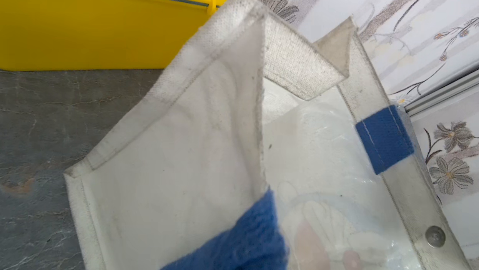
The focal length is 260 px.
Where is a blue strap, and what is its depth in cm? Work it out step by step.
Pixel: (382, 132)
Endpoints: (373, 114), (396, 163)
Size in pixels = √((396 − 373)² + (163 − 114)²) = 54 px
Actual size ≈ 4.3 cm
Depth = focal length × actual size / size in pixels = 260 × 4.3 / 54 = 20.7 cm
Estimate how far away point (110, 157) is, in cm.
18.1
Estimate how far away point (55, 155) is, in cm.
22.3
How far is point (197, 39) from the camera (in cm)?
11.6
